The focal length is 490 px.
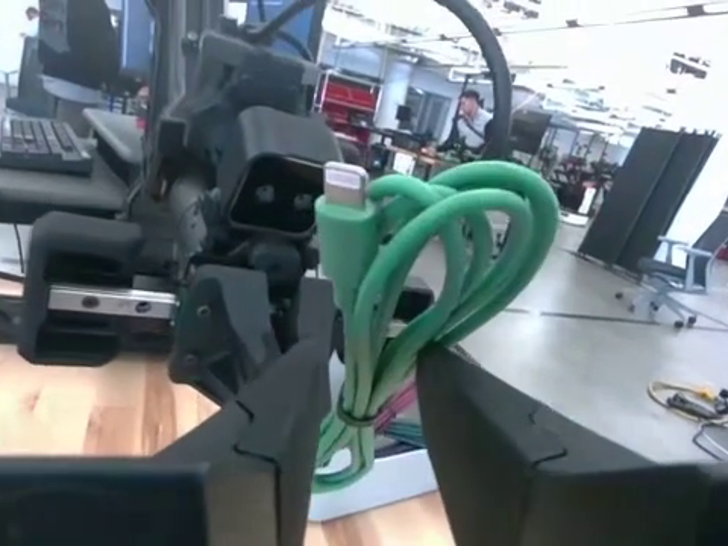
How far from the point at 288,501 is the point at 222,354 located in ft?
0.445

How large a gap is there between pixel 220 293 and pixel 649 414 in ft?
10.268

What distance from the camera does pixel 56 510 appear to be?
3.5 centimetres

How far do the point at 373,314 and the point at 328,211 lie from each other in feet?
0.072

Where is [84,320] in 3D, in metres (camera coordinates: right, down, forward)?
(-0.118, 0.020, 0.200)

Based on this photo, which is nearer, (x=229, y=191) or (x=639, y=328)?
(x=229, y=191)

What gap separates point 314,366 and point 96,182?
0.905 m

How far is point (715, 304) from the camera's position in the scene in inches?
207.88

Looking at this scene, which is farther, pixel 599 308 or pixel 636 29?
pixel 636 29

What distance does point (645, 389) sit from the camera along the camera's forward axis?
3086 mm

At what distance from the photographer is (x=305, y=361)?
0.092m

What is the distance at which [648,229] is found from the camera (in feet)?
17.607

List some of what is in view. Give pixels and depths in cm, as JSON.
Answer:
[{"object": "white-tipped plug", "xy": [342, 187], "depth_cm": 9.4}]

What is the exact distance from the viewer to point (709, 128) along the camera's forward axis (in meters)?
4.994

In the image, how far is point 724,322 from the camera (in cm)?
485.7

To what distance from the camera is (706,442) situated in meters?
2.640

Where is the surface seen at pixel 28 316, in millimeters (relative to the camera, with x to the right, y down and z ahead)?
(-134, 17, 187)

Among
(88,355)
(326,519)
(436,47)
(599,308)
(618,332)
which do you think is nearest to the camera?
(88,355)
